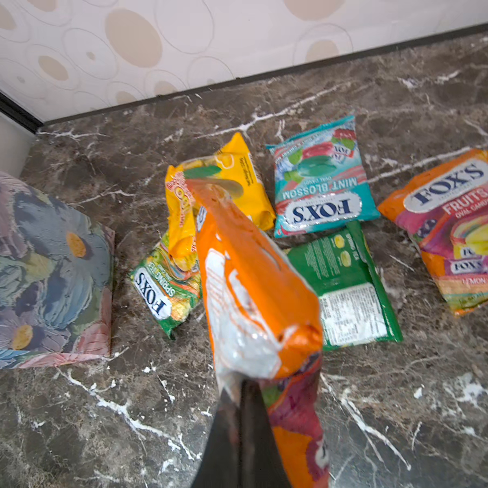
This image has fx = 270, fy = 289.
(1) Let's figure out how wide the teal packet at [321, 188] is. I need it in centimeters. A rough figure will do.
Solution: around 12cm
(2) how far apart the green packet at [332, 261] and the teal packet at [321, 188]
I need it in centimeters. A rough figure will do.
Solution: around 9cm
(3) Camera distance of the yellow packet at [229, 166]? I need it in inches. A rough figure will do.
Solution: around 15in
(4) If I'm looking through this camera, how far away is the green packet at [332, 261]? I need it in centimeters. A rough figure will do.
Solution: around 33cm
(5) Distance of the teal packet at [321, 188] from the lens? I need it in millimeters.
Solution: around 361mm
